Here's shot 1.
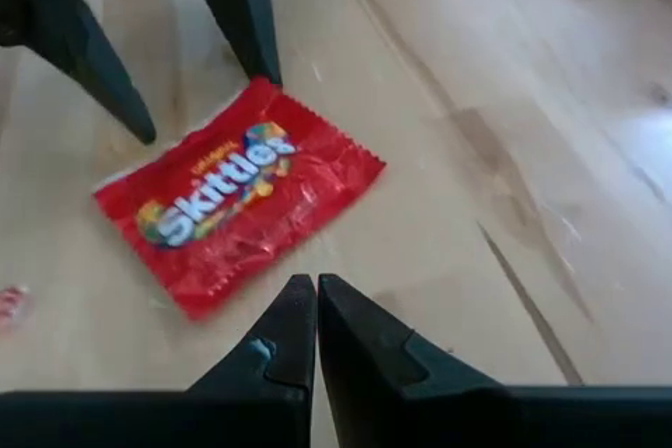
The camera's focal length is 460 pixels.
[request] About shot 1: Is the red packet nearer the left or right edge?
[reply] left
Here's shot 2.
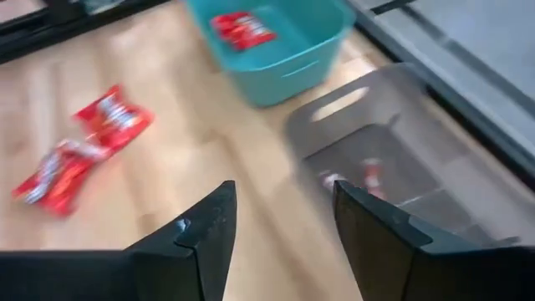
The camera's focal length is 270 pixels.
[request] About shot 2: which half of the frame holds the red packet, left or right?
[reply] left
